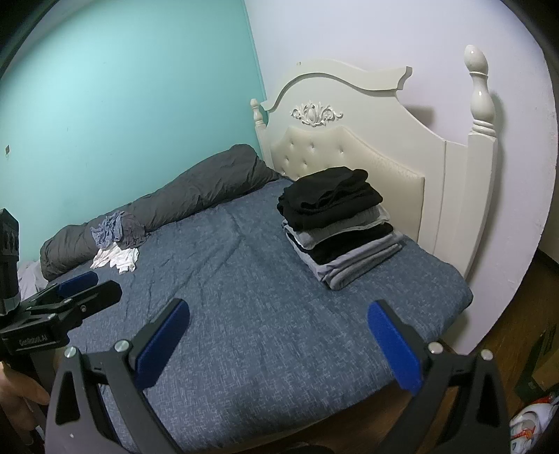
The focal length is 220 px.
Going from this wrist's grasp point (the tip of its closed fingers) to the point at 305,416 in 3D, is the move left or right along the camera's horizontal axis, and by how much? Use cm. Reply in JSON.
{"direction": "right", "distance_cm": 4.9}

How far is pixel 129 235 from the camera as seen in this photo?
1.034 metres

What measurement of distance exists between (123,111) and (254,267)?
4.480ft

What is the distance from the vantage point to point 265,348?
43.2 cm

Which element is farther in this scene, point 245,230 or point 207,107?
point 207,107

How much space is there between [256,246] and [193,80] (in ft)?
4.037

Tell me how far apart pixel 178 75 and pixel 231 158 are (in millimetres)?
753

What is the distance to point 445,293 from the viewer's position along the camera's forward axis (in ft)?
1.257

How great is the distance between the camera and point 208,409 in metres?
0.316

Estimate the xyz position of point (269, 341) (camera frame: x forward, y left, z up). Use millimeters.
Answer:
(447, 20, -229)

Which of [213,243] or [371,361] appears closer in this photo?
[371,361]

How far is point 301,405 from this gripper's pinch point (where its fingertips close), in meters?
0.323

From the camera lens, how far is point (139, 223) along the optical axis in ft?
3.510

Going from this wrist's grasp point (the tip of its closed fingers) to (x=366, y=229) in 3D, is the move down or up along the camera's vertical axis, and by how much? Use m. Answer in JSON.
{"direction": "up", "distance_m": 0.060}

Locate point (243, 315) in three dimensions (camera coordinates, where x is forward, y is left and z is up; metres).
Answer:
(0.536, 0.091, -0.201)

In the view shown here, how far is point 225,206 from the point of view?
119.1cm

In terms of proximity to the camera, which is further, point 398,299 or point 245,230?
point 245,230

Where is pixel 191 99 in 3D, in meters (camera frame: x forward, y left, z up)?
(1.131, 0.583, 0.938)

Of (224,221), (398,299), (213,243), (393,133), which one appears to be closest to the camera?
(398,299)

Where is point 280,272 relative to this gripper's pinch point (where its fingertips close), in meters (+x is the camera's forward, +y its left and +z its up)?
(0.517, -0.006, -0.065)

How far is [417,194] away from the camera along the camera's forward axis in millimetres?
501

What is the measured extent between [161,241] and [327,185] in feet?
3.044

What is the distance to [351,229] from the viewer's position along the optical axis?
1.616ft

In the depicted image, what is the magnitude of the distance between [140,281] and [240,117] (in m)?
1.226

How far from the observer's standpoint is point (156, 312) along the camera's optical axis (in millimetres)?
601

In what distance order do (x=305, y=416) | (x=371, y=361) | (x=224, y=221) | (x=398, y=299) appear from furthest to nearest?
(x=224, y=221), (x=398, y=299), (x=371, y=361), (x=305, y=416)

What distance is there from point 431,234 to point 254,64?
5.054 ft
